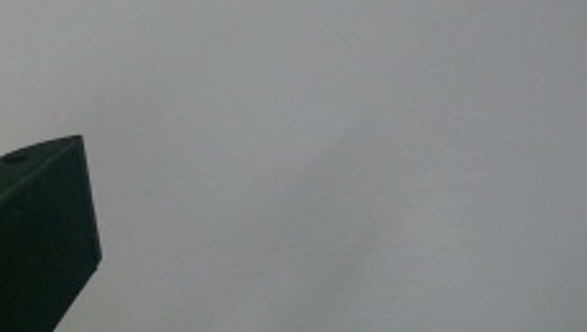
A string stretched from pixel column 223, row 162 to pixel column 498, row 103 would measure 0.120 m.
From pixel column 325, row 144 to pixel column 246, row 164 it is 0.033 m.
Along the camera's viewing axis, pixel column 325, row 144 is 0.224 m out.
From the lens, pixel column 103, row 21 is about 0.254 m away.
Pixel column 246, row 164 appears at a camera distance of 0.219 m.
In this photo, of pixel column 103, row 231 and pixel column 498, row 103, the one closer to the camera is pixel column 103, row 231.
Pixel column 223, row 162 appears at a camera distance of 0.219 m.
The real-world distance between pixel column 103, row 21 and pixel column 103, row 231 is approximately 0.104 m.
